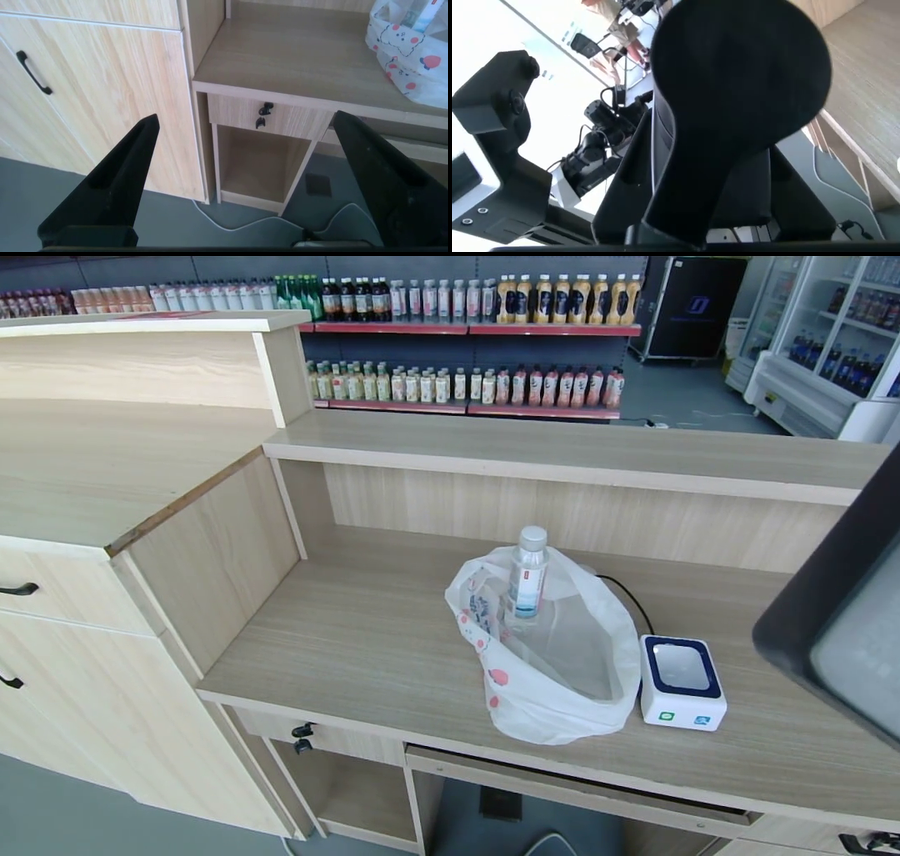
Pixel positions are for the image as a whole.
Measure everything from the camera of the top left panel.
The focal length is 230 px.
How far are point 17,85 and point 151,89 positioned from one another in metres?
0.45

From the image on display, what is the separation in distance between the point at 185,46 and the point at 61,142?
72.4 centimetres

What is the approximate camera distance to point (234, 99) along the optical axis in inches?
21.11

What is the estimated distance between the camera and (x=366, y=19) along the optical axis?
70.0cm

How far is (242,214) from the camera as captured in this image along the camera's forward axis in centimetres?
104.7

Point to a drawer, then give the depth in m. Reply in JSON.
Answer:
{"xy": [301, 125], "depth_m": 0.558}

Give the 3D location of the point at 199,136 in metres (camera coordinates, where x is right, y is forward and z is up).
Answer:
(-0.066, 0.666, -0.014)

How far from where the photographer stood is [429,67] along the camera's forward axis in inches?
17.04

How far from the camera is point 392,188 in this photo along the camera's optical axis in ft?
0.27

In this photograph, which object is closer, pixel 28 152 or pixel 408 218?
pixel 408 218

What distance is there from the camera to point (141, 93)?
1.888 ft

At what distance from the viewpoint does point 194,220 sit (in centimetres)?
103.0

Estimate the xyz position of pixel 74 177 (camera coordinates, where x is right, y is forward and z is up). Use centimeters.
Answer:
(-74.2, 114.6, -23.3)

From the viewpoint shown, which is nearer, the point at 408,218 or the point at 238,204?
the point at 408,218

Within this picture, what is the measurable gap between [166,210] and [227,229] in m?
0.29

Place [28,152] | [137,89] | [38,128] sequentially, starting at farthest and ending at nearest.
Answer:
1. [28,152]
2. [38,128]
3. [137,89]

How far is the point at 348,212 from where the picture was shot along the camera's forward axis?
3.424 feet

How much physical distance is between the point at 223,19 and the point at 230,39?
0.12 meters
